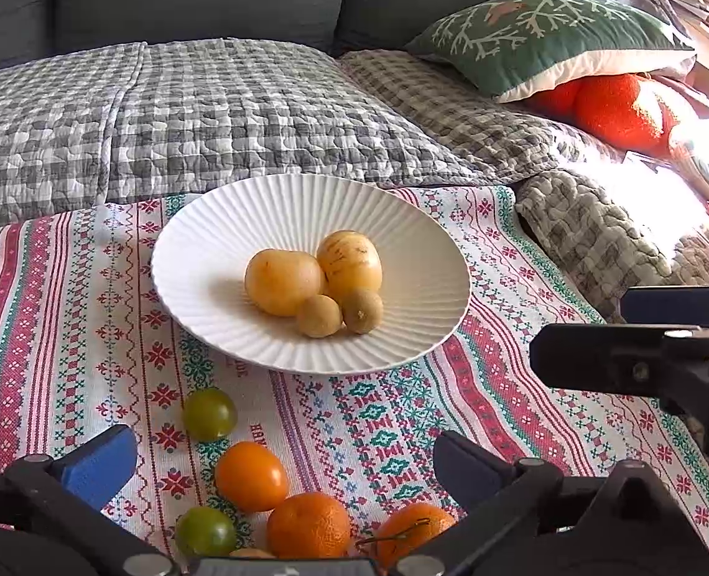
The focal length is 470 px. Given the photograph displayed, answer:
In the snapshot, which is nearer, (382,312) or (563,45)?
(382,312)

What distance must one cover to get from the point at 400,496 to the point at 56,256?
306mm

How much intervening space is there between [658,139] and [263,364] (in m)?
0.645

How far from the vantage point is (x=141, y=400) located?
0.241 metres

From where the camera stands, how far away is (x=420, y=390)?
27.9cm

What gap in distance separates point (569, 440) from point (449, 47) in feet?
1.936

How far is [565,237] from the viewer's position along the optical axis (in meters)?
0.424

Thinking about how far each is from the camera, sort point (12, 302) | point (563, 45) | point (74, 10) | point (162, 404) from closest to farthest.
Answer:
1. point (162, 404)
2. point (12, 302)
3. point (563, 45)
4. point (74, 10)

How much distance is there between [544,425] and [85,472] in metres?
0.262

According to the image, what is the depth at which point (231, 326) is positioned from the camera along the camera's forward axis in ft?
0.860

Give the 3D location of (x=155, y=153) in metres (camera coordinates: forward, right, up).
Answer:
(0.387, -0.179, 0.128)

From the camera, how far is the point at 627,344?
4.15 inches

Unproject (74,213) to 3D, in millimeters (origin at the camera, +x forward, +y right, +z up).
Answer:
(347, -240, 70)

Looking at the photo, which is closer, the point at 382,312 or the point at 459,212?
the point at 382,312

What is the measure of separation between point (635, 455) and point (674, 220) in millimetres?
277

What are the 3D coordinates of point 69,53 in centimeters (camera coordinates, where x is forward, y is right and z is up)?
(67.8, -51.7, 46.6)

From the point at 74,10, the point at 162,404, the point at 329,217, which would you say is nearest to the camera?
the point at 162,404

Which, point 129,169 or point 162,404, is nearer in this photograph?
point 162,404

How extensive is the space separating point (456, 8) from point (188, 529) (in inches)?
39.11

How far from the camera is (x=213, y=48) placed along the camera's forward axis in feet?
2.243

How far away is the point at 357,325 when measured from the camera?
27.6 centimetres

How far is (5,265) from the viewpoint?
299 millimetres

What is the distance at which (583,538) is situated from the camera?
0.206 ft
